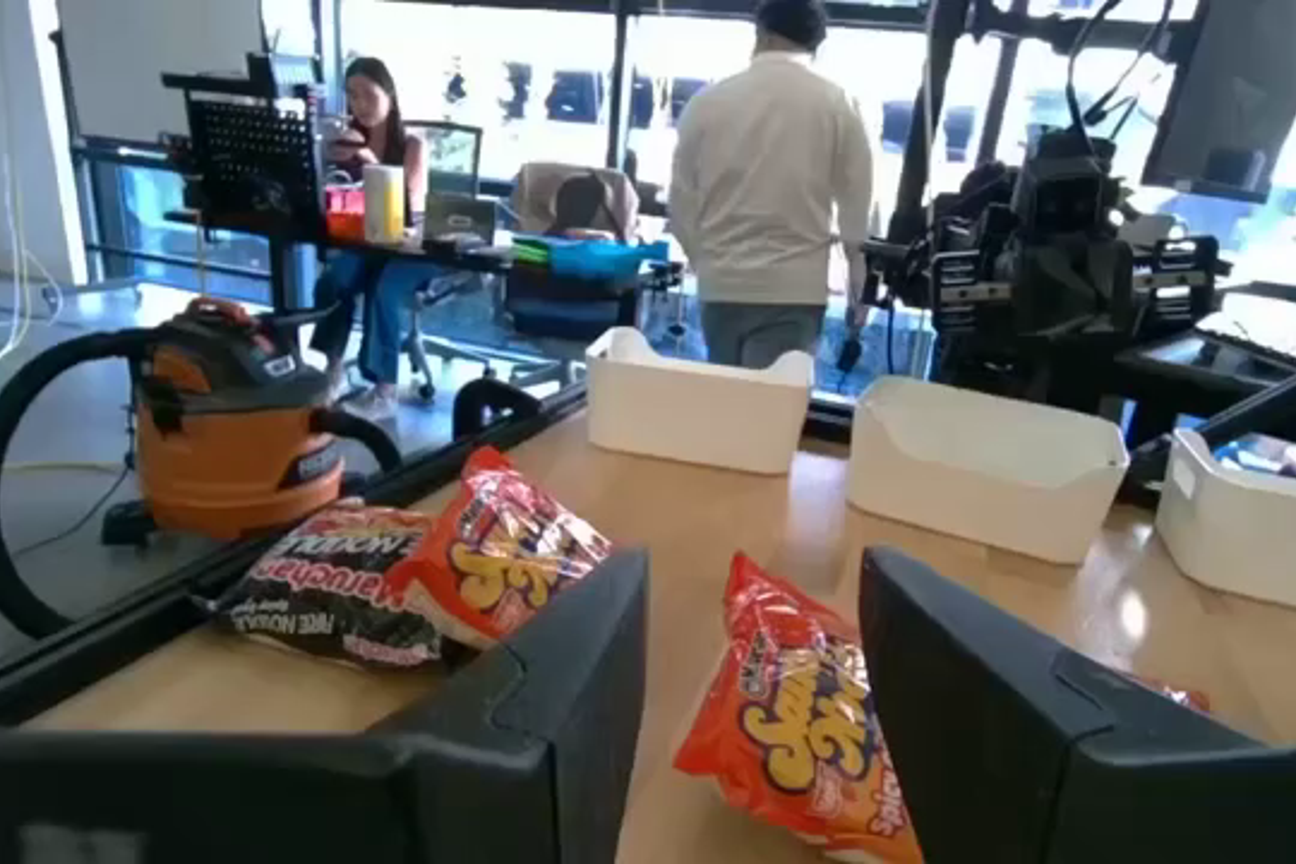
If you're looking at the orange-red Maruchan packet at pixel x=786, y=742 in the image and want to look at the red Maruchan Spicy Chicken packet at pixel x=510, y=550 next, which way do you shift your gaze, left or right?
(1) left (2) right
(1)
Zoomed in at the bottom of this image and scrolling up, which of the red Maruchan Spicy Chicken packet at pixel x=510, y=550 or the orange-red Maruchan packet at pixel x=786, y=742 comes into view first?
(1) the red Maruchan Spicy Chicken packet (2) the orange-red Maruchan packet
(2)
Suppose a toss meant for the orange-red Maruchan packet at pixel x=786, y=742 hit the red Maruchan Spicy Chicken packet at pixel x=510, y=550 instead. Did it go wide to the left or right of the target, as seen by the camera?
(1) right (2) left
(2)
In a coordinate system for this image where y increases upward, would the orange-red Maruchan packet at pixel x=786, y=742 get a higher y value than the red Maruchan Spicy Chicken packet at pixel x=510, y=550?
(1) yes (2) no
(2)
